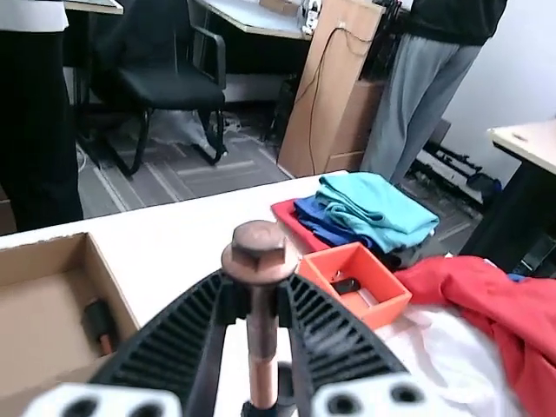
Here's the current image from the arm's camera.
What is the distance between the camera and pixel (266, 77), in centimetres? Approximately 234.1 centimetres.
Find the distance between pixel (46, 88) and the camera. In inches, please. Approximately 30.2 inches.
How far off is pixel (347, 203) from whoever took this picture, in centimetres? Approximately 57.2 centimetres.
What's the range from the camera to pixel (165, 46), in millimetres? Approximately 1699 millimetres.
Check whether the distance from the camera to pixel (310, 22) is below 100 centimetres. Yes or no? No.
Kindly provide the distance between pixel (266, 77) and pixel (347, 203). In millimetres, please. Approximately 1936 millimetres.
